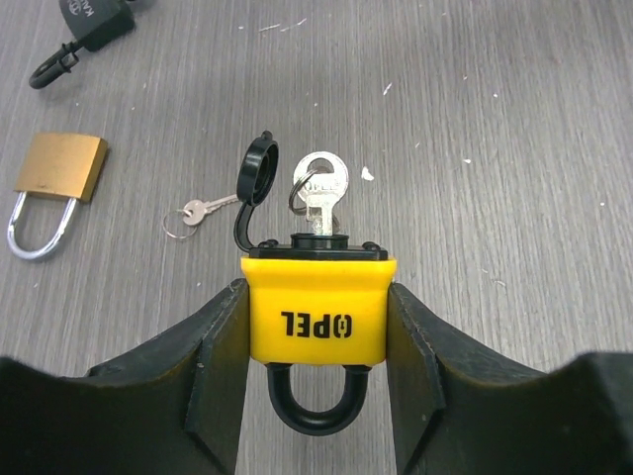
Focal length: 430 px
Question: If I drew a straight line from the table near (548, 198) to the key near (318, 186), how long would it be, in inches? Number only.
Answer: 6.7

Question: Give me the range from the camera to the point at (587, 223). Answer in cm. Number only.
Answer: 23.6

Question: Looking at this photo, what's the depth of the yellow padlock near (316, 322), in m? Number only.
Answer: 0.131

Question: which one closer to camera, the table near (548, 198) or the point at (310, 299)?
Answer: point at (310, 299)

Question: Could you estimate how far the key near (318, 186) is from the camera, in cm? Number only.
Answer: 14.1

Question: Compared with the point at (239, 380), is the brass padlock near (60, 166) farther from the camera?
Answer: yes

